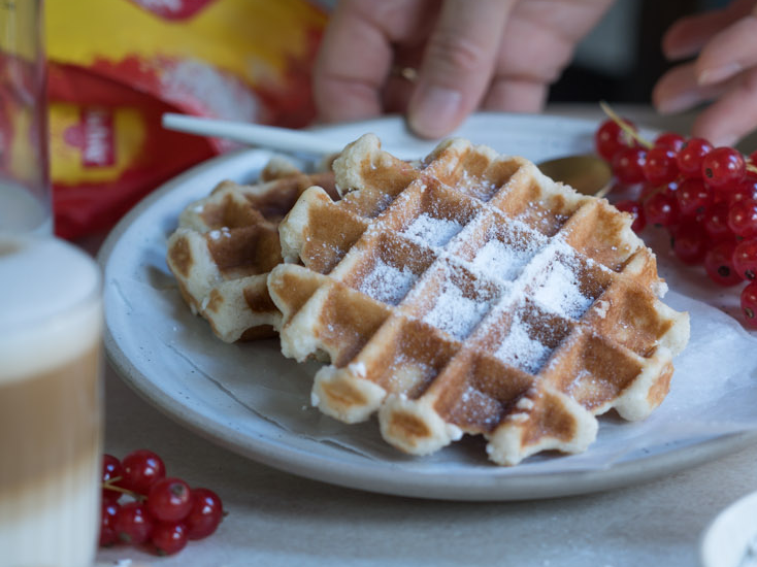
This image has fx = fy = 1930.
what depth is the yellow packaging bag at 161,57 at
62.3cm
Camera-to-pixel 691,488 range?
48.4cm
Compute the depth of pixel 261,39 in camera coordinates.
66.9cm
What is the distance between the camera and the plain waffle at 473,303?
51.3cm
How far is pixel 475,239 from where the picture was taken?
52.7cm
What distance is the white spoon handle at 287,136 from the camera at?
58.9cm
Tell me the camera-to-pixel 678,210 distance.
55.6cm
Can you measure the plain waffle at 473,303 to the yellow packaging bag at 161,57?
16.7cm
